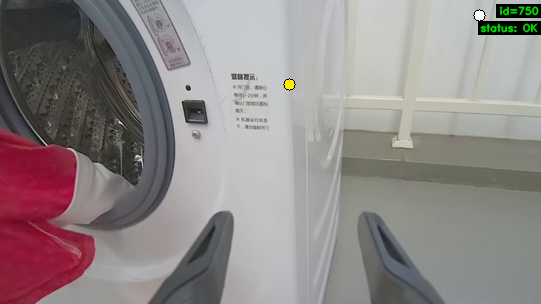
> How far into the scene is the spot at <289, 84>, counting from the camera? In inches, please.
10 inches
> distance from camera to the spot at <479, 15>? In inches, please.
43 inches
